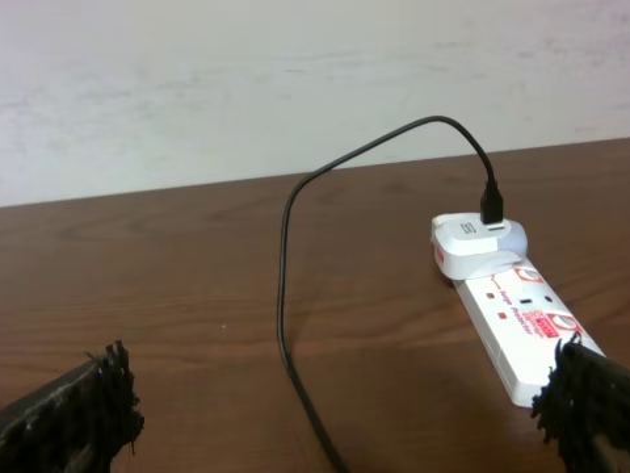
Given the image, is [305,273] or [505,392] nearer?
[505,392]

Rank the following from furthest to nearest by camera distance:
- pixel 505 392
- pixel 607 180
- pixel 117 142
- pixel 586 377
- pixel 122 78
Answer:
pixel 117 142 > pixel 122 78 > pixel 607 180 > pixel 505 392 > pixel 586 377

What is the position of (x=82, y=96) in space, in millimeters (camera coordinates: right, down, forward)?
(-305, -184, 566)

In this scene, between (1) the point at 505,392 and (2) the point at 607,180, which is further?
(2) the point at 607,180

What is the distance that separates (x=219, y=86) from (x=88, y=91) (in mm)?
171

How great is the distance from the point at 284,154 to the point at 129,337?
0.34 m

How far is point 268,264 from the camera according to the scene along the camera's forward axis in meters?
0.43

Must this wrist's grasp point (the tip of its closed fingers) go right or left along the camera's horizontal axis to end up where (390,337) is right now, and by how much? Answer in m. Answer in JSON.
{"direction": "right", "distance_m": 0.055}

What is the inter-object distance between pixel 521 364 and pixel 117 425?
0.799ft

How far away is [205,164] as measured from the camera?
2.032 ft

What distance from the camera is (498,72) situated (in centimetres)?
55.8

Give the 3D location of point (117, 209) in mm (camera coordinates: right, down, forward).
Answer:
(-270, -37, 592)

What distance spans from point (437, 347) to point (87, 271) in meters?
0.37

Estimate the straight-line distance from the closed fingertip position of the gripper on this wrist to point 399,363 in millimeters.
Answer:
224

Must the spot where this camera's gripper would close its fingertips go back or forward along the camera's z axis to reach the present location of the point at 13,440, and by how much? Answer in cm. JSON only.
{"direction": "back", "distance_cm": 2.8}

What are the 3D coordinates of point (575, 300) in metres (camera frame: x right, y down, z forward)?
(0.211, 0.052, 0.336)

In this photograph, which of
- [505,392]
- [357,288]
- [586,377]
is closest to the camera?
[586,377]

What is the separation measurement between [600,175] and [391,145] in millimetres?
269

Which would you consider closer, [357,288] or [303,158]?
[357,288]

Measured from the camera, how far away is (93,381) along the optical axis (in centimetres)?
8.6

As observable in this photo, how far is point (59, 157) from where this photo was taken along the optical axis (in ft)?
1.99

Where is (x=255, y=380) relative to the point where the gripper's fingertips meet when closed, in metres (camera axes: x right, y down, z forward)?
(-0.046, 0.069, 0.212)

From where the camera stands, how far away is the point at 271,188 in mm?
591

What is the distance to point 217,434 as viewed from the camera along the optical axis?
0.897 ft

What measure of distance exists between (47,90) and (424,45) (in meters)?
0.49

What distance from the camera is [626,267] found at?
36.3 cm

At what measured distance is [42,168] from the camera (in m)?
0.62
